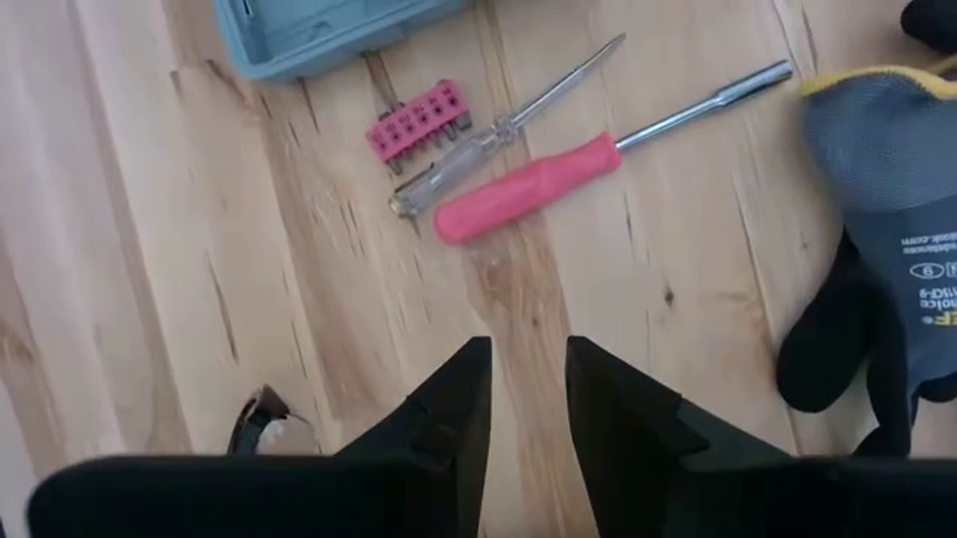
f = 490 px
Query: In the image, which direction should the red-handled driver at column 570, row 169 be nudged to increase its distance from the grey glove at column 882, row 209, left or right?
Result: Left
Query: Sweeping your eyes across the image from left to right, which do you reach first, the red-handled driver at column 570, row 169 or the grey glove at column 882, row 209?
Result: The red-handled driver
